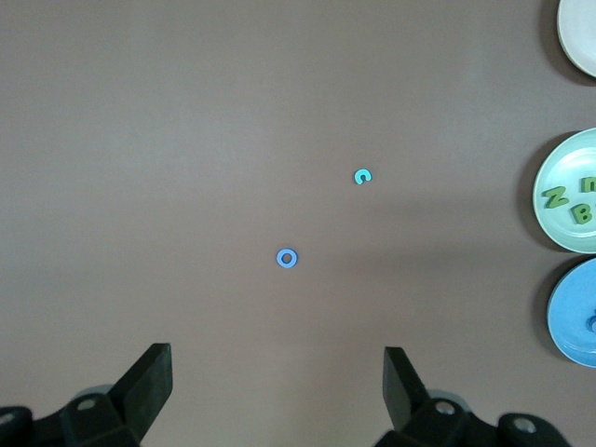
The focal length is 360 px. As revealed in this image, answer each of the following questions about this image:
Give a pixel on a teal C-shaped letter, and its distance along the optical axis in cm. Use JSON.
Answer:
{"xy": [362, 176], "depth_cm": 58.6}

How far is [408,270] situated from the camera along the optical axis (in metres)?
0.611

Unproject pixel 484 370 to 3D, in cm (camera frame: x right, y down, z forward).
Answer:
(32.6, 25.3, 63.6)

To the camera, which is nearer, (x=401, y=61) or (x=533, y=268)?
(x=401, y=61)

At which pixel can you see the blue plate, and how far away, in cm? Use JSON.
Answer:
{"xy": [572, 326], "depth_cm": 61.3}

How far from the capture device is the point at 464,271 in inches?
23.99

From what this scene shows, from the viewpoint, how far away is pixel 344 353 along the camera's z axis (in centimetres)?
63.5

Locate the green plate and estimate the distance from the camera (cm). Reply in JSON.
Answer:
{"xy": [558, 228], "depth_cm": 58.3}

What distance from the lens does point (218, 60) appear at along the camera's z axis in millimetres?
565

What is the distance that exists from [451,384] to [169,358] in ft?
2.062

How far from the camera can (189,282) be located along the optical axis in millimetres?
621

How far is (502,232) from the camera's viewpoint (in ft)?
1.962

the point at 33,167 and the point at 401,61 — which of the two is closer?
the point at 401,61

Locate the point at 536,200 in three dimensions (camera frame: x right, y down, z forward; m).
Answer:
(0.377, -0.043, 0.572)

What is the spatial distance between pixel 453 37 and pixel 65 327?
81.2 cm

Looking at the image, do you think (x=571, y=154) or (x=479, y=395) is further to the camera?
(x=479, y=395)

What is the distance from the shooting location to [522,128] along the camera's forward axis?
1.875ft

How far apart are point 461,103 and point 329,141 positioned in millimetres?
217

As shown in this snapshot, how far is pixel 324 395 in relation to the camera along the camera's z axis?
648 millimetres

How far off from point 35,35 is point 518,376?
3.237 ft

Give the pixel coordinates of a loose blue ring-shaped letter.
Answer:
(287, 258)
